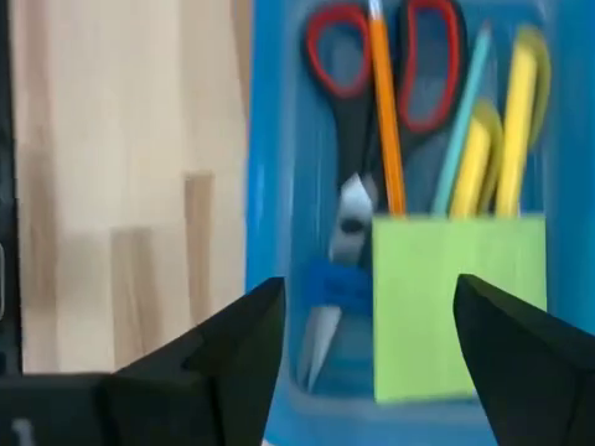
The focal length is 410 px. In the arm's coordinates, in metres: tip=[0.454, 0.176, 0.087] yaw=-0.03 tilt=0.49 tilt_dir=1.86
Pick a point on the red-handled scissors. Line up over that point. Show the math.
Red-handled scissors: pixel (353, 74)
Where the gripper would land: (379, 286)
Error right in the image ≈ -0.012 m
Error up in the image ≈ 0.099 m
Image right, in the arm's axes = (cos(yaw), sin(yaw)) = (cos(-0.03), sin(-0.03)) = (1.000, -0.030)
Image up, in the arm's axes = (-sin(yaw), cos(yaw)) = (0.030, 1.000)
Move = error right × image right + error up × image up = -0.012 × (1.000, -0.030) + 0.099 × (0.030, 1.000) = (-0.009, 0.099) m
Goal = tip + move = (0.454, 0.176) + (-0.009, 0.099) = (0.445, 0.275) m
Distance to move = √((-0.009)² + 0.099²) = 0.099 m
Lined up before moving (within 0.02 m)? 0.099 ≥ 0.02, so no
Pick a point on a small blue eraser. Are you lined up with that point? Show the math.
Small blue eraser: pixel (331, 284)
Where the gripper would land: (379, 286)
Error right in the image ≈ -0.022 m
Error up in the image ≈ -0.001 m
Image right, in the arm's axes = (cos(yaw), sin(yaw)) = (cos(-0.03), sin(-0.03)) = (1.000, -0.030)
Image up, in the arm's axes = (-sin(yaw), cos(yaw)) = (0.030, 1.000)
Move = error right × image right + error up × image up = -0.022 × (1.000, -0.030) + (-0.001) × (0.030, 1.000) = (-0.022, 0.000) m
Goal = tip + move = (0.454, 0.176) + (-0.022, 0.000) = (0.432, 0.176) m
Distance to move = √((-0.022)² + 0.000²) = 0.022 m
Lined up (within 0.02 m)? 0.022 ≥ 0.02, so no
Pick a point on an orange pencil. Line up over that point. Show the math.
Orange pencil: pixel (387, 112)
Where the gripper would land: (379, 286)
Error right in the image ≈ 0.004 m
Error up in the image ≈ 0.077 m
Image right, in the arm's axes = (cos(yaw), sin(yaw)) = (cos(-0.03), sin(-0.03)) = (1.000, -0.030)
Image up, in the arm's axes = (-sin(yaw), cos(yaw)) = (0.030, 1.000)
Move = error right × image right + error up × image up = 0.004 × (1.000, -0.030) + 0.077 × (0.030, 1.000) = (0.006, 0.077) m
Goal = tip + move = (0.454, 0.176) + (0.006, 0.077) = (0.460, 0.253) m
Distance to move = √(0.006² + 0.077²) = 0.077 m
Lined up before moving (within 0.02 m)? 0.077 ≥ 0.02, so no
